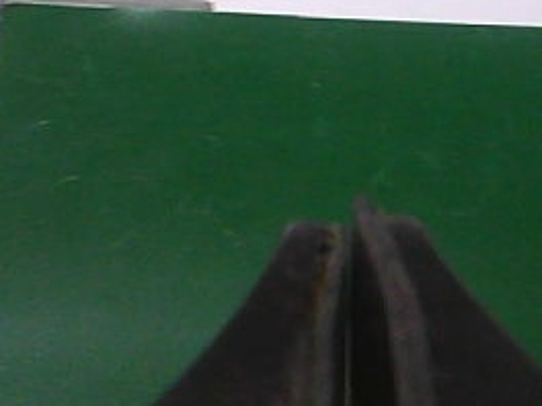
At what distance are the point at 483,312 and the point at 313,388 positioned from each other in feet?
0.066

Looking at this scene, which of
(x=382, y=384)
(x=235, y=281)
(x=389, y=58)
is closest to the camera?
(x=382, y=384)

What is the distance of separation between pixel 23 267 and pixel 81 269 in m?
0.018

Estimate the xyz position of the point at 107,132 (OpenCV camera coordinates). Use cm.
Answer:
(-5.5, -2.4, 34.9)

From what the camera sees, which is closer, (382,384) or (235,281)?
(382,384)

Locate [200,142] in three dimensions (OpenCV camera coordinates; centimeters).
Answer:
(-2.4, -2.1, 34.8)

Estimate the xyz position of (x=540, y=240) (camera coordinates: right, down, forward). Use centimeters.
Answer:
(9.0, 1.3, 33.6)

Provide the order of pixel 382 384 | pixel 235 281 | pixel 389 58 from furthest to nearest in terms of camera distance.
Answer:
pixel 389 58 > pixel 235 281 > pixel 382 384

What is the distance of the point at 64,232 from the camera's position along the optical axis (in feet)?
1.099

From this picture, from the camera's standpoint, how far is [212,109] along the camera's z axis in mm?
352

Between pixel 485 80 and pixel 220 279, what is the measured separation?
118 mm

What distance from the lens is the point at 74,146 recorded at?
34.6 cm

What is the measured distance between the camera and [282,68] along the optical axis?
0.359 m

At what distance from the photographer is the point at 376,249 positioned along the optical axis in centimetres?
10.9

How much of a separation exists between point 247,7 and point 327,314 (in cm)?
36.1

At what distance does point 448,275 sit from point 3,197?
0.259 meters

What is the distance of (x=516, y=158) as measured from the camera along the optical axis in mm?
347

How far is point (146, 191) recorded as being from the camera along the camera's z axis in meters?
0.341

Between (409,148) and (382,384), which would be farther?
(409,148)

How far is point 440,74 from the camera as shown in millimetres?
358

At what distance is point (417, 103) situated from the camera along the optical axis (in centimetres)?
35.4

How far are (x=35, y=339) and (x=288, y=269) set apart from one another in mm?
229
